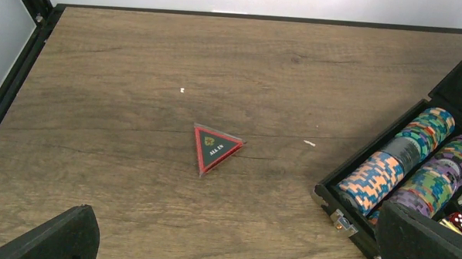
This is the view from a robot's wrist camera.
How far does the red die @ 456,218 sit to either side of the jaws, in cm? Close to 23.1cm right.
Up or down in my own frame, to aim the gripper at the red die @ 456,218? You'd move down.
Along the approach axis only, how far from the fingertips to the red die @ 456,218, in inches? Around 6.5in to go.
